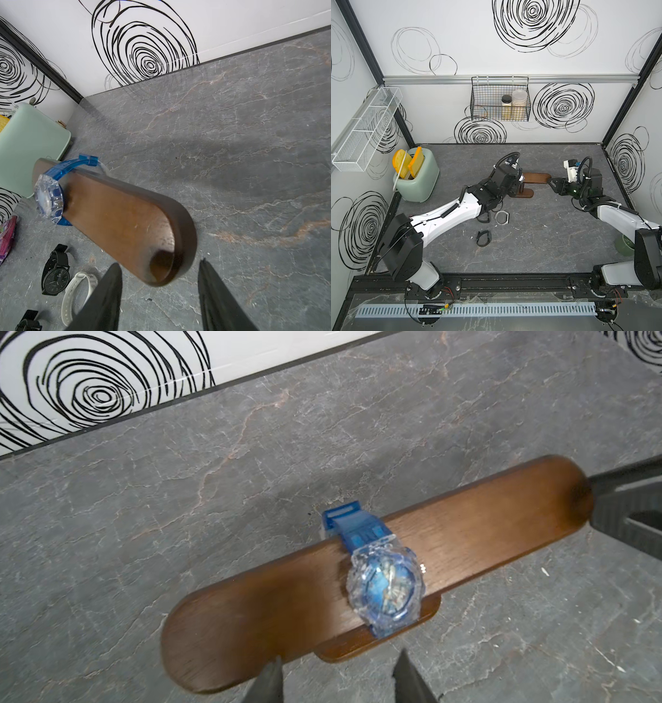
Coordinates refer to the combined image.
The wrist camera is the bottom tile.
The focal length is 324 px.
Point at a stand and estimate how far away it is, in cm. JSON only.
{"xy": [252, 627], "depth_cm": 15.7}
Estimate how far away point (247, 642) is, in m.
0.155
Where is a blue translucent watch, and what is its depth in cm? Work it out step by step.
Pixel: (385, 589)
Endpoints: (347, 577), (414, 554)
Size in the image = √((414 − 347)² + (577 − 554)²) = 71 px
Physical size ≈ 3.4 cm
Distance = focal length × physical size / size in the image = 324 × 3.4 / 71 = 15.5 cm
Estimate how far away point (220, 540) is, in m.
0.343
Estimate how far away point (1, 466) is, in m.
0.396
